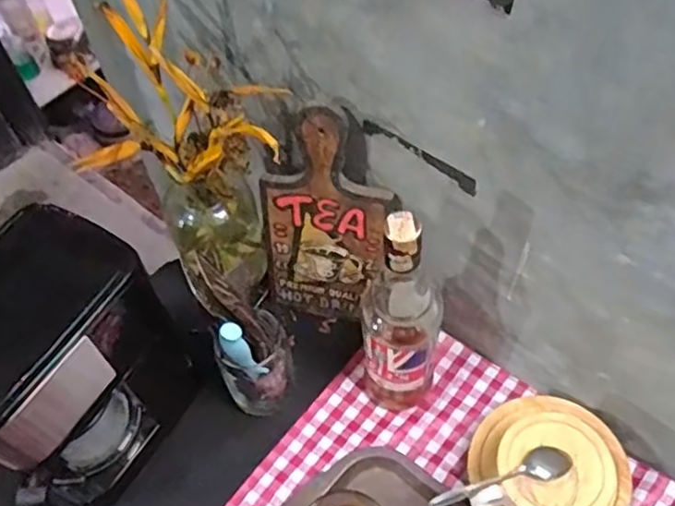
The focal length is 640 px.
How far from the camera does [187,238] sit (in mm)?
769

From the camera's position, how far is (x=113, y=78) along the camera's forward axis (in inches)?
39.95

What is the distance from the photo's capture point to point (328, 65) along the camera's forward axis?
588 mm

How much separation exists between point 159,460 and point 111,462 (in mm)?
53

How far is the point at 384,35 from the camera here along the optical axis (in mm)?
511

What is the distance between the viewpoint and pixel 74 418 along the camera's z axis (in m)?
0.555

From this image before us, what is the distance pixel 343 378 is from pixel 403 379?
0.131 m

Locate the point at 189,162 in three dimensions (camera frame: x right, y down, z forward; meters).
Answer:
(-0.153, -0.093, 0.673)

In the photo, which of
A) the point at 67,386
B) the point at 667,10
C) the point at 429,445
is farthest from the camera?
the point at 429,445

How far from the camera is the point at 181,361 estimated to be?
71.8cm

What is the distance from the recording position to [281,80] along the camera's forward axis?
65.2cm

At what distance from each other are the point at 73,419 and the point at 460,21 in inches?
17.68

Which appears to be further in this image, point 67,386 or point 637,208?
point 67,386

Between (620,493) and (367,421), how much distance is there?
0.266 meters

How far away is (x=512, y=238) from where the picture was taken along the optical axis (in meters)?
0.572

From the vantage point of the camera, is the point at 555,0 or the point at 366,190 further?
the point at 366,190

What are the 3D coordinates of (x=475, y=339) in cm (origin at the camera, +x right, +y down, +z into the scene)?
(15.7, 9.9, 73.0)

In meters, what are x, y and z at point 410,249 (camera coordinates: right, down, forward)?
(0.056, -0.002, 0.494)

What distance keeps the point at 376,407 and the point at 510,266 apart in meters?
0.235

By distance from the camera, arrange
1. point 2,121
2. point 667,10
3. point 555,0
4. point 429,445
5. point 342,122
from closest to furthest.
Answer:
point 667,10, point 555,0, point 342,122, point 429,445, point 2,121

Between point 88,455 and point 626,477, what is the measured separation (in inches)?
21.38

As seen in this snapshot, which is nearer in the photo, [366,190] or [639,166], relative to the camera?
[639,166]

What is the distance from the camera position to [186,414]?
71.7cm
